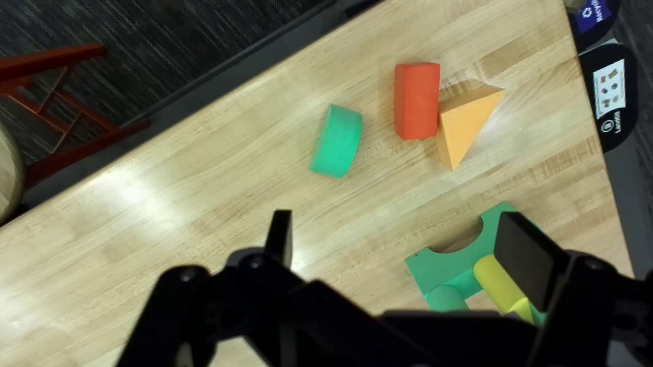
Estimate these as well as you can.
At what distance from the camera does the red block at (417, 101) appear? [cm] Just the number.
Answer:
38.4
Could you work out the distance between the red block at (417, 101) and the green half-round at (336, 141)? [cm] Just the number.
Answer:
9.3
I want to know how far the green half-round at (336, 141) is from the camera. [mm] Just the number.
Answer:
393
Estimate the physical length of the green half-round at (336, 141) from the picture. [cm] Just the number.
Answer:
7.7
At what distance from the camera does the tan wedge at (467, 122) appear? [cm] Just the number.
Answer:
40.1
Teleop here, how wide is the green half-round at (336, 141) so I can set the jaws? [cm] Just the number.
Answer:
4.2
